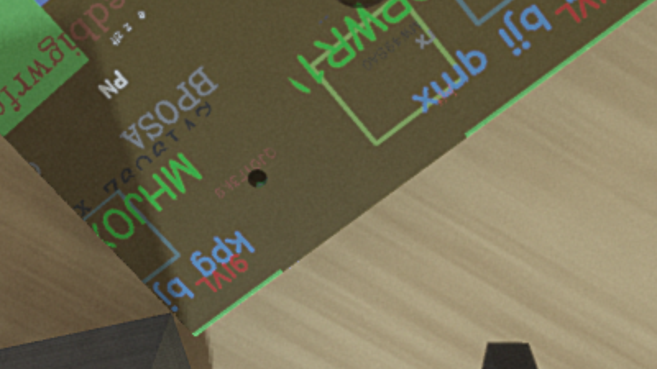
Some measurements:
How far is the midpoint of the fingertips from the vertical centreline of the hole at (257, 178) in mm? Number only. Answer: 13
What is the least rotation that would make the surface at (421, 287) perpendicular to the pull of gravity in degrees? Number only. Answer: 0
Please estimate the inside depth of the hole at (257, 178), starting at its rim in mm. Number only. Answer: 3
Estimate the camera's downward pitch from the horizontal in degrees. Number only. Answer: 69
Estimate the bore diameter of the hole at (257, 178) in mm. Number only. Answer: 4
